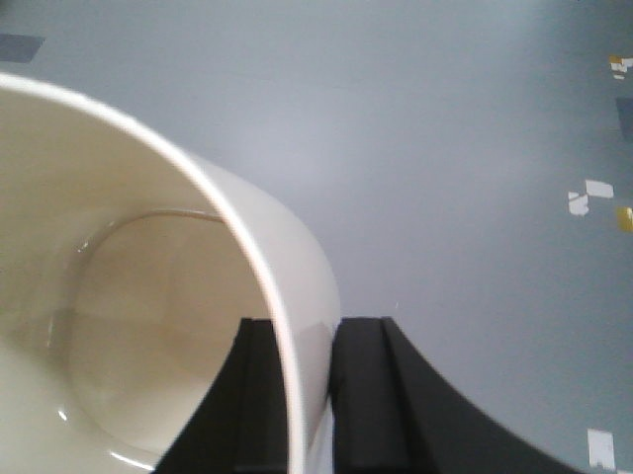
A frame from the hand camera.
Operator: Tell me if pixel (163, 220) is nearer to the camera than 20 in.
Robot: yes
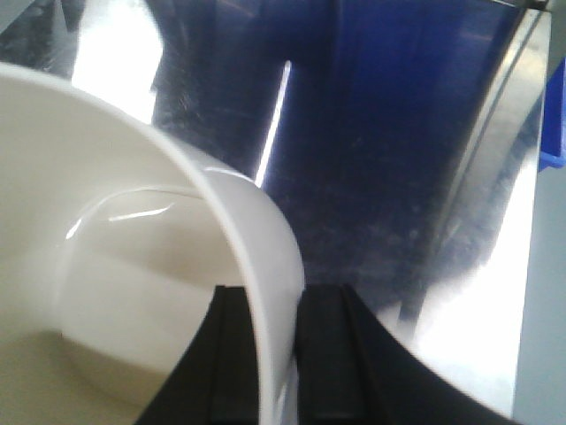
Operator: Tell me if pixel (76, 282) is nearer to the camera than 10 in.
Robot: yes
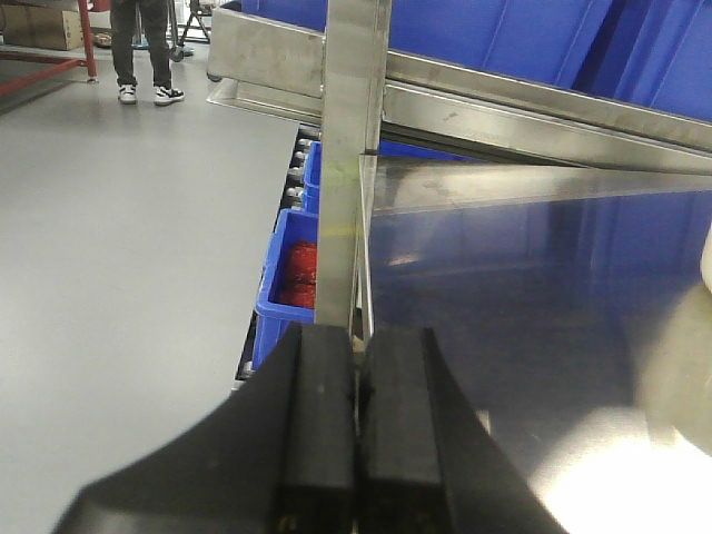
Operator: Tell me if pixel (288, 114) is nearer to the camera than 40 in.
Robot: yes
